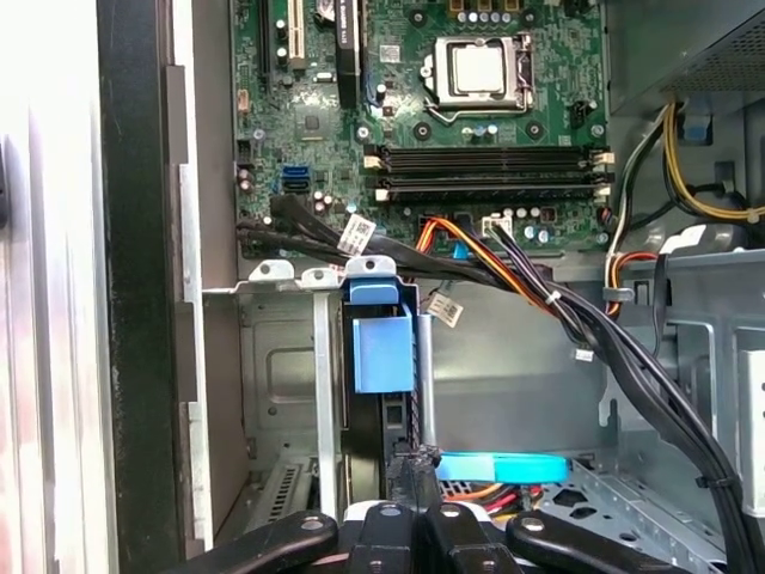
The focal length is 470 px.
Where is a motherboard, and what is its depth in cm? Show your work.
Position in the image: (395, 113)
Edges: (236, 127), (606, 127)
Size in pixels = 606 - 236 = 370 px
Actual size ≈ 24.4 cm
Distance = focal length × actual size / size in pixels = 470 × 24.4 / 370 = 31.0 cm
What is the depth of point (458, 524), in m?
0.105
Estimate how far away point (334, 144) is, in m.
0.304
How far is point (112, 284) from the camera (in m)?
0.143
